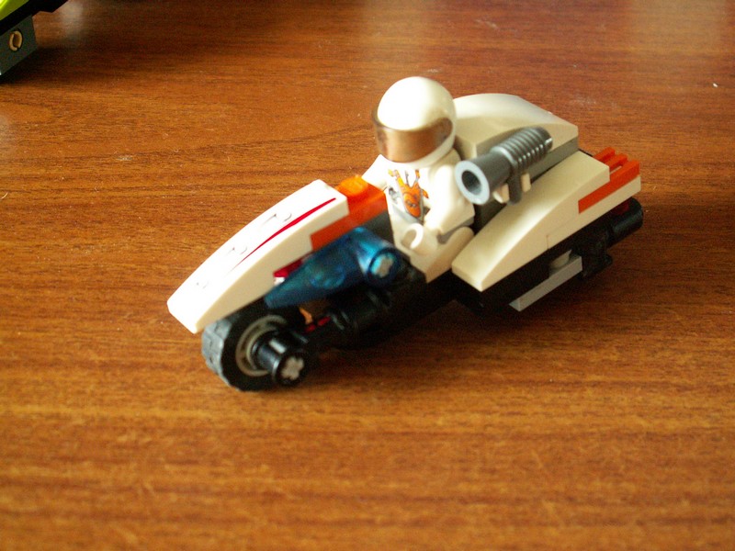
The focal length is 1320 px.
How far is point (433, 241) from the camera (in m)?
0.22
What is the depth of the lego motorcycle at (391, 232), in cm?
23.7
